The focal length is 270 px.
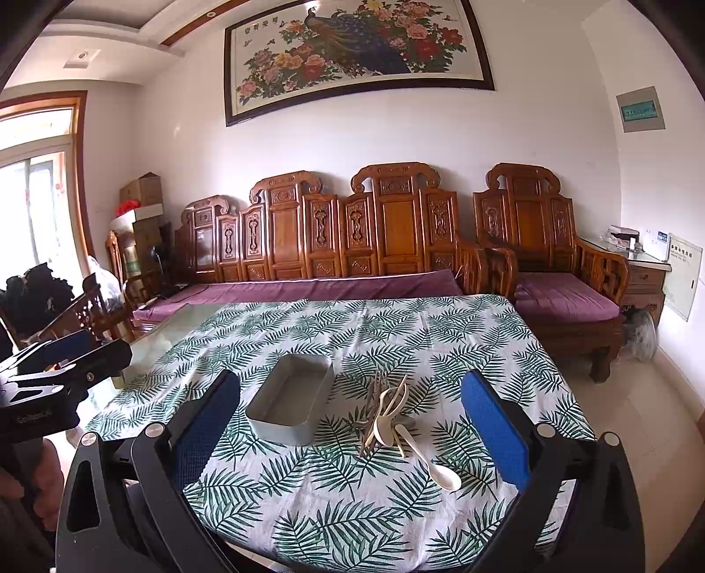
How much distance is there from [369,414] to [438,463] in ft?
0.55

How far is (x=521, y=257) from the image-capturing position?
136.3 cm

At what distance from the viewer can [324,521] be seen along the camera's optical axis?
0.28m

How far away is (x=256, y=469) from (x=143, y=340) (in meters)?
0.80

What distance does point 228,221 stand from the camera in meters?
1.75

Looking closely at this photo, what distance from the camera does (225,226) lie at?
69.51 inches

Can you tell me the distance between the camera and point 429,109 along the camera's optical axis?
4.231 ft

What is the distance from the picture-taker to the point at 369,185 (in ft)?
4.97

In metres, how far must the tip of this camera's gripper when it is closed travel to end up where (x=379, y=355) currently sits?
0.54

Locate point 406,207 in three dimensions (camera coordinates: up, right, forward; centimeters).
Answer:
(51.9, 31.9, 148.3)

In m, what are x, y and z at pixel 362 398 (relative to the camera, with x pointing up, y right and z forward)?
(-0.200, 0.023, 0.515)

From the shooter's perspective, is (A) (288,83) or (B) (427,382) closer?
(B) (427,382)

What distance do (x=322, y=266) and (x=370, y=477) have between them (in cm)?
139.9

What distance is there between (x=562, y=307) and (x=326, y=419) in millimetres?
1042

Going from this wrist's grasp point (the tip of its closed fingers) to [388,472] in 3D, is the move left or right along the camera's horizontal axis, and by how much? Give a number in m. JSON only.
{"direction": "right", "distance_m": 0.056}

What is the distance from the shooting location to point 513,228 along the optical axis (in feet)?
4.43

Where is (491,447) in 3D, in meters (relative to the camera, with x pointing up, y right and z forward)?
(-0.057, 0.054, 0.082)

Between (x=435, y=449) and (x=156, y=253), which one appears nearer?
(x=435, y=449)

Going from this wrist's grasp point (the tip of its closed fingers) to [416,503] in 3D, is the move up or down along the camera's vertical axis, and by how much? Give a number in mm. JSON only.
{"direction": "down", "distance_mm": 249}

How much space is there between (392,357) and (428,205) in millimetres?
1115

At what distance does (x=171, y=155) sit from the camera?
5.557 ft

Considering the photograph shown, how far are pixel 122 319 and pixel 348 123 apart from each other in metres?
2.05

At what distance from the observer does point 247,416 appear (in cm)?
42.2

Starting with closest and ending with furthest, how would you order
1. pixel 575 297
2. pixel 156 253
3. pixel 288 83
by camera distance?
pixel 575 297, pixel 288 83, pixel 156 253

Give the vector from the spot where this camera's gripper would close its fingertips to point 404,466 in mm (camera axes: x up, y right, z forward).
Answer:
(-223, 82, 225)

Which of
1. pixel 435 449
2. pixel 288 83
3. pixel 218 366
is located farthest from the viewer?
pixel 288 83

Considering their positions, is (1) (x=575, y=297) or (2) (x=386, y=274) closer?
(1) (x=575, y=297)
